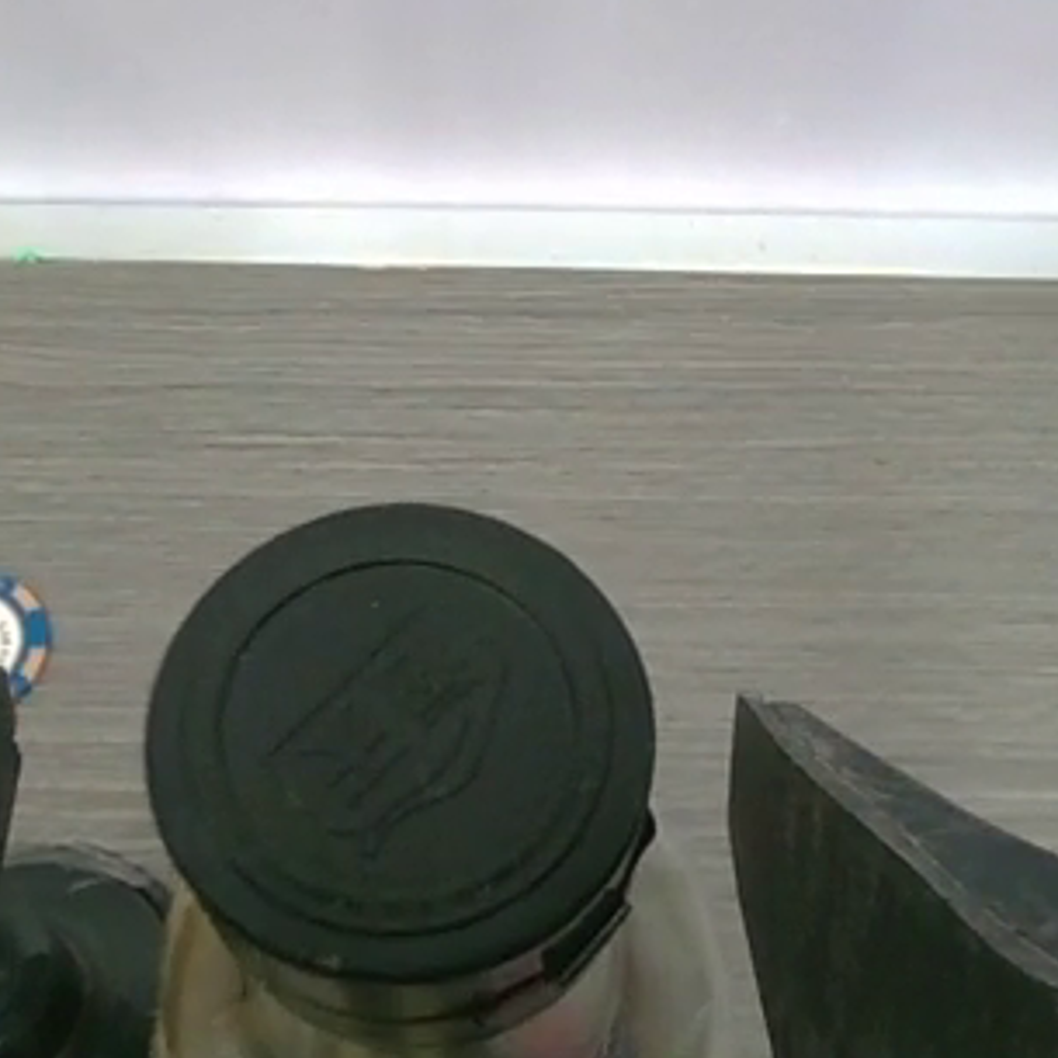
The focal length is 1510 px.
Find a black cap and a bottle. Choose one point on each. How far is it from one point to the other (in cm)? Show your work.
Black cap: pixel (400, 698), depth ≈ 9.0 cm
Bottle: pixel (359, 907), depth ≈ 8.5 cm
Offset across the image ≈ 1.2 cm
Depth offset = 9.0 - 8.5 = 0.5 cm
Distance = √(offset across the image² + depth offset²) = √(1.2² + 0.5²) = 1.3 cm
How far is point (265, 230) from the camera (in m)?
0.437
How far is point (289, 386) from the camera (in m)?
0.404
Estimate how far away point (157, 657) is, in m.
0.369
